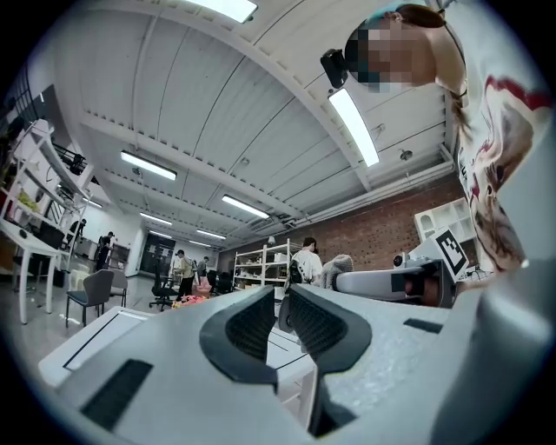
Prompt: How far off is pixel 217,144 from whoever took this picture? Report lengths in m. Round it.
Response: 1.9 m

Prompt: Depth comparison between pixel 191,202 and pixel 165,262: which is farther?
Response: pixel 165,262

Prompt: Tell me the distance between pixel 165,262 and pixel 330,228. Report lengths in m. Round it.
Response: 6.4 m

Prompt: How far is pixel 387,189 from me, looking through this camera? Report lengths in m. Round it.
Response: 2.1 m

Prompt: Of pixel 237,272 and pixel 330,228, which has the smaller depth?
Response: pixel 330,228

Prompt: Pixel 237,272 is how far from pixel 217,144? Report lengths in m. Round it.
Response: 4.8 m

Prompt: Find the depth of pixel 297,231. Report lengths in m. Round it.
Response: 4.1 m

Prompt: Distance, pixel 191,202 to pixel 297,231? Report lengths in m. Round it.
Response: 3.4 m

